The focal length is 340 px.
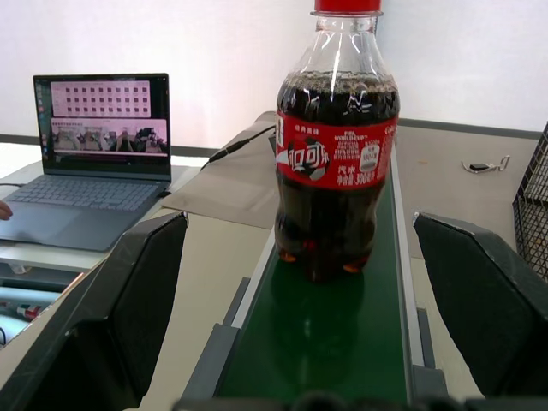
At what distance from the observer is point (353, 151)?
17.7cm

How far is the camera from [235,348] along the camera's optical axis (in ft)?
0.548

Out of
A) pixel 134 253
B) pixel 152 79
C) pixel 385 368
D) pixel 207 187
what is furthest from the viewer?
pixel 152 79

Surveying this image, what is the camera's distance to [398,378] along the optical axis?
147 millimetres

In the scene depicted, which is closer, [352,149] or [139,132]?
[352,149]

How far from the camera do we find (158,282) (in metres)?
0.079

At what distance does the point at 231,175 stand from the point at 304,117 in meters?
0.338

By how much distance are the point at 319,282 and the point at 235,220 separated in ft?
0.706

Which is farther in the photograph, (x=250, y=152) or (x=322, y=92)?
(x=250, y=152)

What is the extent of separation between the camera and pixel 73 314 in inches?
2.32

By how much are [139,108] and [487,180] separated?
0.673 m

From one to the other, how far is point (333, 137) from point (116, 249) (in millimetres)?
129

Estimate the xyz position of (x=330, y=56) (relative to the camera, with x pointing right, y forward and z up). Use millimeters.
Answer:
(30, 175, 78)

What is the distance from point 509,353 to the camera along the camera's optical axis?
2.54 inches

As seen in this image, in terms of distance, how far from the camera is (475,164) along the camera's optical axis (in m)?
0.501

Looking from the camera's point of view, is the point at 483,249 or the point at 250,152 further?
the point at 250,152

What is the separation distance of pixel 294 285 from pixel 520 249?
268 millimetres

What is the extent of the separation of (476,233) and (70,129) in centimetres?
89.7

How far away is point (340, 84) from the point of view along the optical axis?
0.561ft

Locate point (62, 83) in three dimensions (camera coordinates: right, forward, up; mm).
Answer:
(-480, 759, 280)

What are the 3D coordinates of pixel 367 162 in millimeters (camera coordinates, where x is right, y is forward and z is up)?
(50, 182, 24)

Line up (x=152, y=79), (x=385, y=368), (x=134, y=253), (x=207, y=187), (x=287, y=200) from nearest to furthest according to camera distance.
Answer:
(x=134, y=253) < (x=385, y=368) < (x=287, y=200) < (x=207, y=187) < (x=152, y=79)

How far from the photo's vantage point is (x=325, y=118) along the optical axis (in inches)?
6.79
